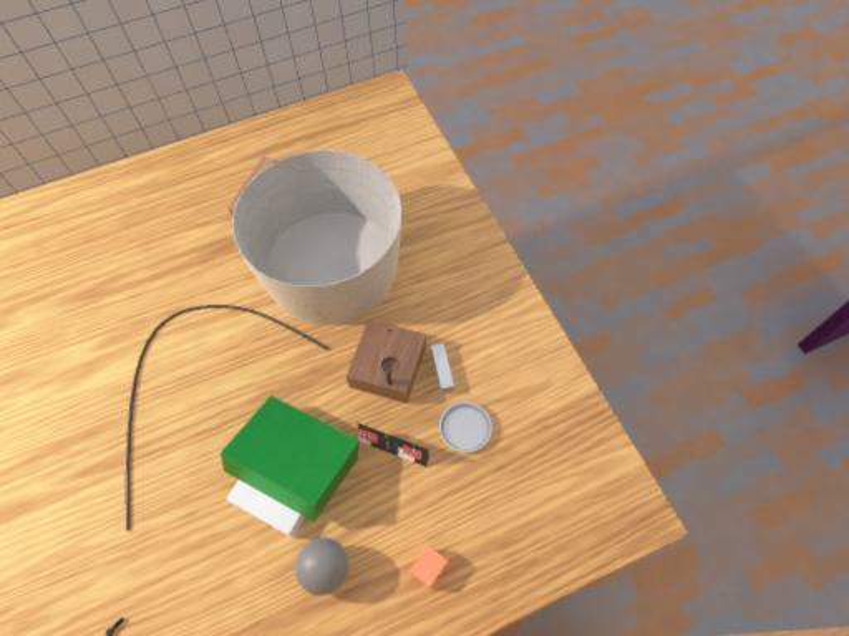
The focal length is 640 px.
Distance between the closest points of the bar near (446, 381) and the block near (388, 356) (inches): 0.3
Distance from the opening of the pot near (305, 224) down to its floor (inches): 5.3
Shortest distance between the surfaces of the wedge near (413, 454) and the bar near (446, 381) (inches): 3.8
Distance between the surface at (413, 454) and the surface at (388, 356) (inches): 5.6
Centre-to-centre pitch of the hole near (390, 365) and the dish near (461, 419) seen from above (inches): 5.2
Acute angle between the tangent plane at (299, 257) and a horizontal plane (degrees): 0
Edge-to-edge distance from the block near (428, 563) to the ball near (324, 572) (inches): 2.9
